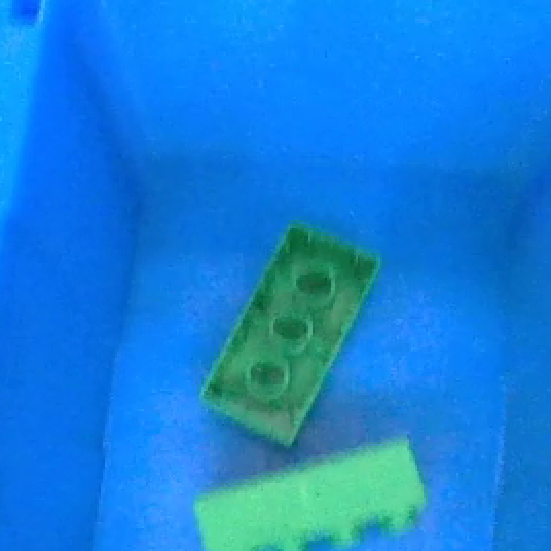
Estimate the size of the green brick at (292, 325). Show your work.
Physical size ≈ 6.7 cm
Endpoints: (243, 425), (336, 239)
Apparent size = sqrt((336 - 243)^2 + (425 - 239)^2) = 208 px
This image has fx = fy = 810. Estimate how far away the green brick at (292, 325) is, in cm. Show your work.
Depth = focal length * physical size / apparent size = 810 * 6.7 / 208 = 26.1 cm
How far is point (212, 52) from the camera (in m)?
0.236
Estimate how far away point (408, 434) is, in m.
0.257
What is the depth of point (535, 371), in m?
0.226
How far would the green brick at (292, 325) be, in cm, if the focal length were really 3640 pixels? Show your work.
Depth = focal length * physical size / apparent size = 3640 * 6.7 / 208 = 117.2 cm
